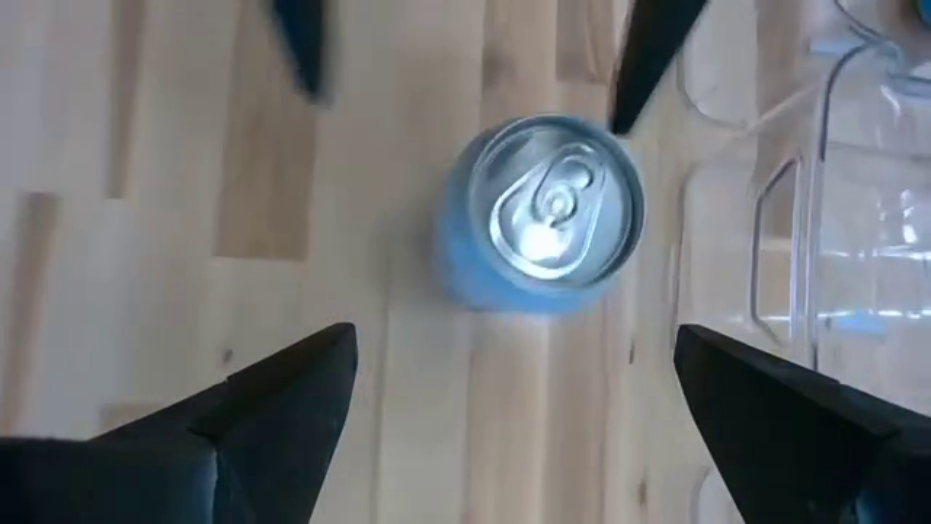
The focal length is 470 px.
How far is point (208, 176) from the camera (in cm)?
23.9
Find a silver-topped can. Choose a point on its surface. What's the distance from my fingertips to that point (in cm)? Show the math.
Where the fingertips would meet: at (520, 346), depth ≈ 10.9 cm
Silver-topped can: at (541, 210), depth ≈ 13.5 cm
Forward = object depth - fingertip depth = 13.5 - 10.9 = 2.6 cm
Right of the fingertips ≈ 0.9 cm
Down from the fingertips ≈ -3.5 cm
Straight-line distance = √(forward² + right² + down²) = √(2.6² + 0.9² + (-3.5)²) = 4.5 cm
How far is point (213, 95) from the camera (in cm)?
24.3
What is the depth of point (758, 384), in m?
0.079
